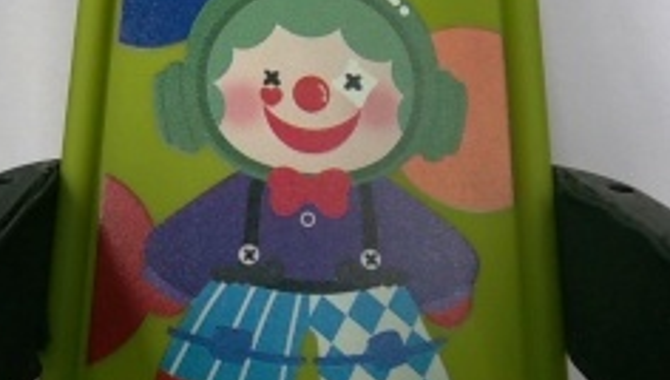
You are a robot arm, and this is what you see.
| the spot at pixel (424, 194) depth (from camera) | 8 centimeters |
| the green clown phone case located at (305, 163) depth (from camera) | 8 centimeters |
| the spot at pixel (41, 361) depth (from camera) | 7 centimeters |
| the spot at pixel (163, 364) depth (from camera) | 7 centimeters |
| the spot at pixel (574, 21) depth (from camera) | 19 centimeters |
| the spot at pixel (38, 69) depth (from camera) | 16 centimeters |
